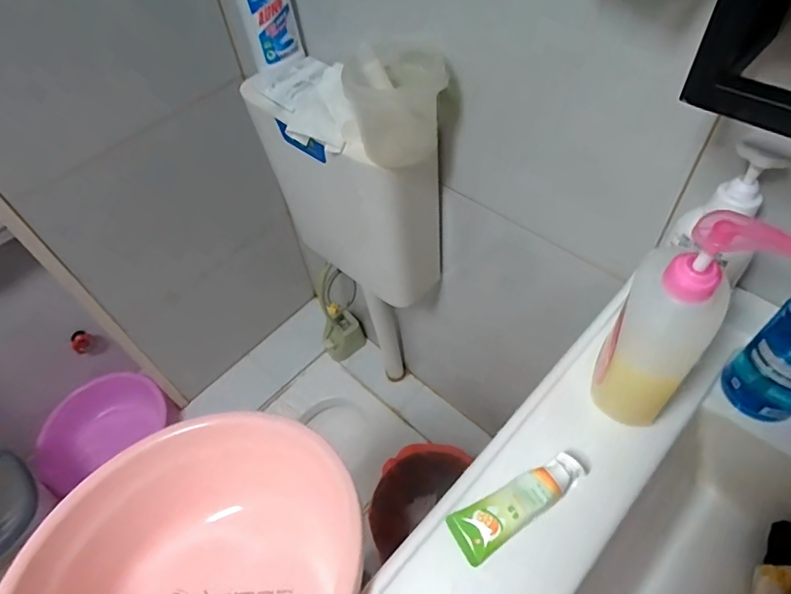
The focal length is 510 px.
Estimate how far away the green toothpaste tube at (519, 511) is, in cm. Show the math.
Opposite edges: (457, 543), (584, 468)
Actual span ≈ 13.3 cm
Span in pixels = √((584 − 457)² + (543 − 468)²) = 147 px
Distance from the camera = focal length × actual span / span in pixels = 510 × 13.3 / 147 = 46.1 cm
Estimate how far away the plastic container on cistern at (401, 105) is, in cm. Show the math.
Opposite edges: (393, 43), (393, 169)
Actual span ≈ 16.7 cm
Span in pixels = 169 − 43 = 126 px
Distance from the camera = focal length × actual span / span in pixels = 510 × 16.7 / 126 = 67.6 cm
